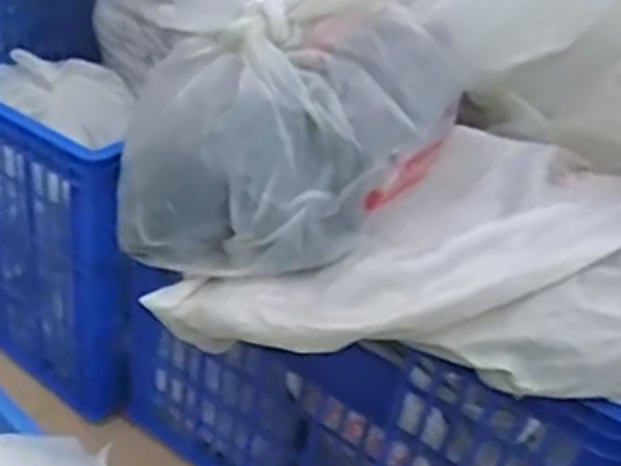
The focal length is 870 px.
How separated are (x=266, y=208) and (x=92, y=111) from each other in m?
0.76

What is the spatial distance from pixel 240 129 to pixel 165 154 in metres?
0.10

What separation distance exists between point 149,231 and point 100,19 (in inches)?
37.02

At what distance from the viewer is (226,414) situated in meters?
1.31

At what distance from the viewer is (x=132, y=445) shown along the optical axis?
141.6 centimetres

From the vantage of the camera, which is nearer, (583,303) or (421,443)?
(583,303)

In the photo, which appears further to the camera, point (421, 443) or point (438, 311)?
point (421, 443)

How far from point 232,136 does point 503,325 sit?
32.1 centimetres

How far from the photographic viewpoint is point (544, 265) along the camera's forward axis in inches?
34.37

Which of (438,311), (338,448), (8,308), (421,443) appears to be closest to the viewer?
(438,311)

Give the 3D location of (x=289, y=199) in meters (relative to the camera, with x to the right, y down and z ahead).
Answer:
(-0.023, -0.035, 0.929)

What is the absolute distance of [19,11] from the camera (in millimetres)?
1737

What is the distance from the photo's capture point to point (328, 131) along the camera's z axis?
3.055 ft

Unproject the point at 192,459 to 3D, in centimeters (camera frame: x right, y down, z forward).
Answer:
(-19.0, 36.7, 138.3)

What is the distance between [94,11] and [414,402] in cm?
109.1

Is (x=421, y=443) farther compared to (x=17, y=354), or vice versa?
(x=17, y=354)

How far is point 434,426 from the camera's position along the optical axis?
1068 mm

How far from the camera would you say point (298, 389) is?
3.903ft

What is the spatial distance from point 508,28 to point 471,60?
0.227ft

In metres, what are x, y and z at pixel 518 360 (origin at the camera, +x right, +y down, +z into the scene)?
(0.195, 0.122, 0.856)

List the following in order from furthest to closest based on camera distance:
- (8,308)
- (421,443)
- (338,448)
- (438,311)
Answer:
(8,308)
(338,448)
(421,443)
(438,311)

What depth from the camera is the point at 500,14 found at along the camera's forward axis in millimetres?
1117

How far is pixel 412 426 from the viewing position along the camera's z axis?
108.8 centimetres
